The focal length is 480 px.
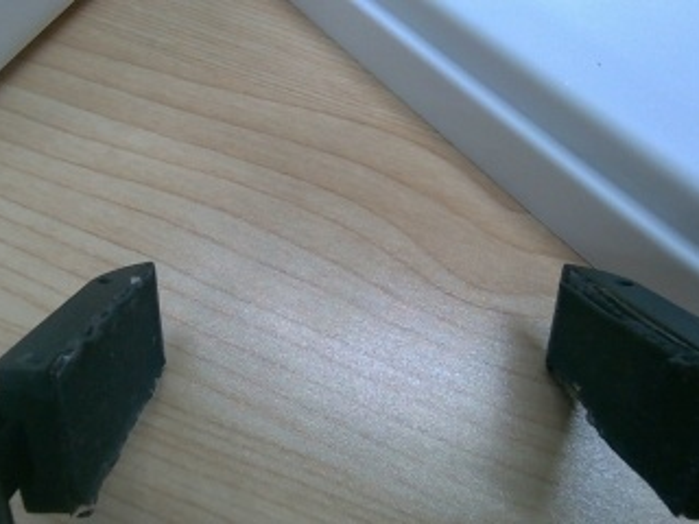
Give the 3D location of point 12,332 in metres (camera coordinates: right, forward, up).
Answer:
(-0.077, 0.102, -0.016)

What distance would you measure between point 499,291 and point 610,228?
0.091 feet

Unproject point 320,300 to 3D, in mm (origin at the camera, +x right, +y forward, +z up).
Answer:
(-7, 111, -9)

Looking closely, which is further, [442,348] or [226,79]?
[226,79]

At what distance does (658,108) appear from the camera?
0.107 metres

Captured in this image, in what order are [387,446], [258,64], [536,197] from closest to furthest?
[387,446]
[536,197]
[258,64]

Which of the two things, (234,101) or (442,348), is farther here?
(234,101)

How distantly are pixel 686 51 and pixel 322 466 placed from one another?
0.124 m

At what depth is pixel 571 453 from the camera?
0.330ft

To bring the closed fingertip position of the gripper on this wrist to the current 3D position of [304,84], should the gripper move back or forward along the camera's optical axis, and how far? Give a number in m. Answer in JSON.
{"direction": "forward", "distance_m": 0.030}

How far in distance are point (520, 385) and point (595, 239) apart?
1.55 inches

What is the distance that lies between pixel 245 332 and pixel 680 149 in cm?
9.9

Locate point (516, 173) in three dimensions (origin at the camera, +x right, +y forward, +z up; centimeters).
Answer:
(4.2, 12.3, 2.2)

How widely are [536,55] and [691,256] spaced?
0.055 m

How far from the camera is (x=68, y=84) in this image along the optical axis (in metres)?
0.137

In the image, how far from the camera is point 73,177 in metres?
0.122

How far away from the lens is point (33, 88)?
135 mm

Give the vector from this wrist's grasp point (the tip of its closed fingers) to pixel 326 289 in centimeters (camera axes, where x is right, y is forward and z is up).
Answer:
(-0.6, 0.0, 0.0)

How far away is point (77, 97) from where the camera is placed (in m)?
0.135

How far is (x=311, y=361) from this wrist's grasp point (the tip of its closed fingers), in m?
0.020

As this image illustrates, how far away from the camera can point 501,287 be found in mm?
117

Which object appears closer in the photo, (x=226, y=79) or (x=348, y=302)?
(x=348, y=302)

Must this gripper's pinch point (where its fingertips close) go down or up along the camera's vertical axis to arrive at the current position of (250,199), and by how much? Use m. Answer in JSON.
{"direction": "up", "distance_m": 0.023}

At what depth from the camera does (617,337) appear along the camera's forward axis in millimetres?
76

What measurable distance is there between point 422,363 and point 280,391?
3.2 centimetres

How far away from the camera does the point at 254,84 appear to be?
0.141m

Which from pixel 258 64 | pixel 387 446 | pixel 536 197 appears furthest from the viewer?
pixel 258 64
